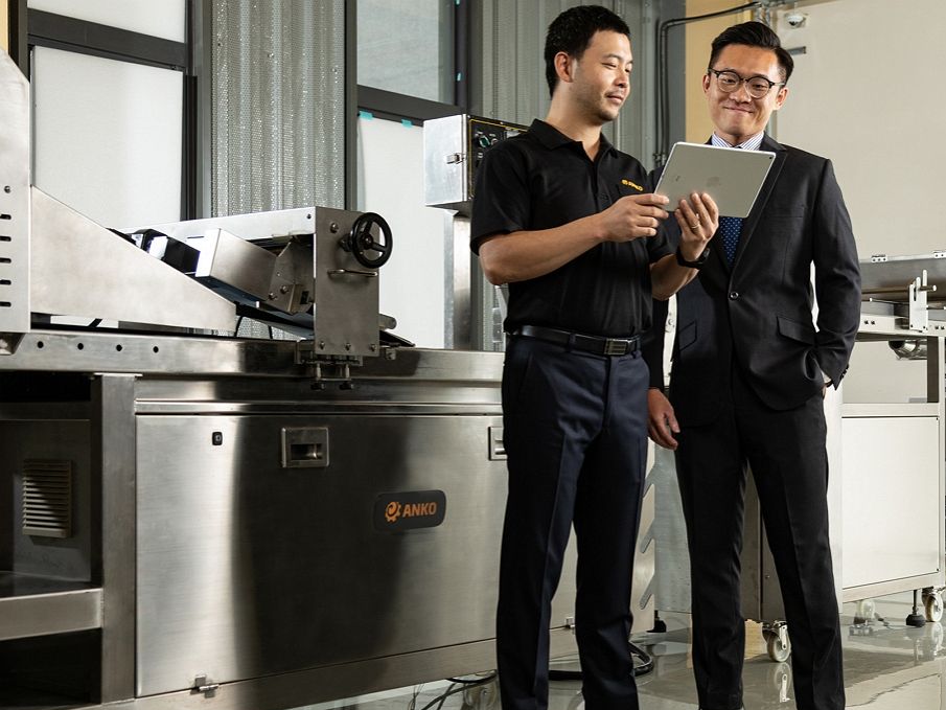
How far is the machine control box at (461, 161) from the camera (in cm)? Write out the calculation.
Edge pixels: (423, 128), (527, 128)
Physical size ≈ 26.5 cm
Apparent size = 527 - 423 = 104 px
Focal length ≈ 1230 px
Depth = focal length × physical size / apparent size = 1230 × 26.5 / 104 = 313.4 cm
